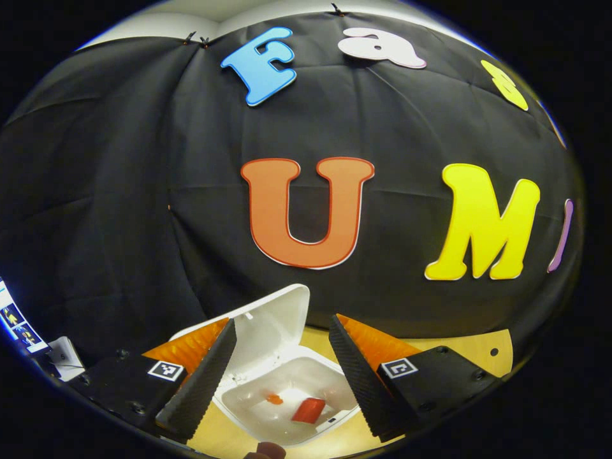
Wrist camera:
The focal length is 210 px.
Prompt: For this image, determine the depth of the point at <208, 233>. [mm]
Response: I'd estimate 513 mm.

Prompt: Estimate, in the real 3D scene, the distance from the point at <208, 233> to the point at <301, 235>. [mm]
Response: Roughly 263 mm in a straight line.

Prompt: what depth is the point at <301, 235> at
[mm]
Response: It's roughly 457 mm from the lens.

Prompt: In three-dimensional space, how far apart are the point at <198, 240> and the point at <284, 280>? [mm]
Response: About 284 mm.

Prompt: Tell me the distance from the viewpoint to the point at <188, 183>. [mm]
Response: Looks like 493 mm.

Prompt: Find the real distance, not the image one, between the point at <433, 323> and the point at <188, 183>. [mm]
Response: Close to 812 mm.

